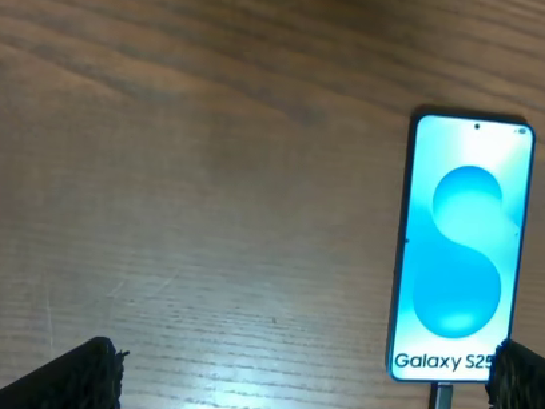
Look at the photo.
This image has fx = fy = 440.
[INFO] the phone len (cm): 16.0
